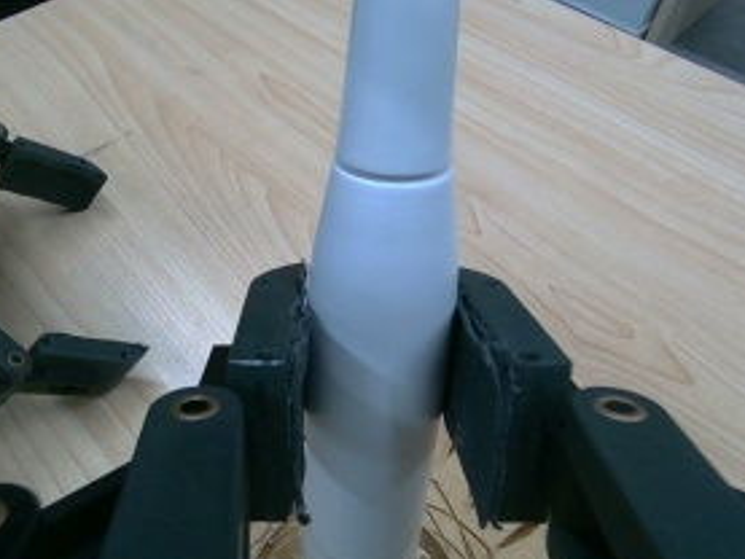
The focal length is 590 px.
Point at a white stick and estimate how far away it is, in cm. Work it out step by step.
Location: (383, 270)
Edge pixels: (310, 274), (455, 278)
Size in the image = √((455 − 310)² + (278 − 274)²) = 145 px
True size ≈ 2.2 cm
Distance from the camera = focal length × true size / size in the image = 590 × 2.2 / 145 = 9.0 cm
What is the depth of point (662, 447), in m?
0.062
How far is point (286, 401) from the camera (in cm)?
7.5
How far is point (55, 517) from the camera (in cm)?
6.1
